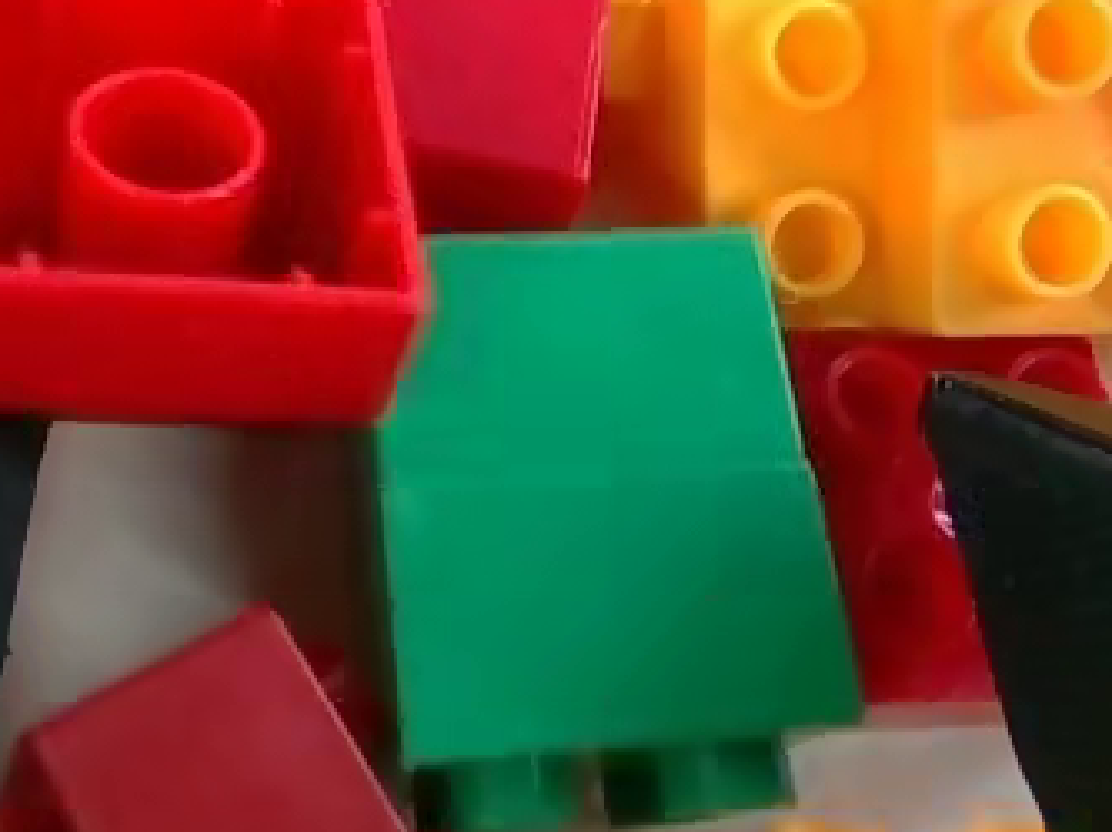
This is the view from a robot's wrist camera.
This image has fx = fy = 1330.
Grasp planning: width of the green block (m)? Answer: 0.033
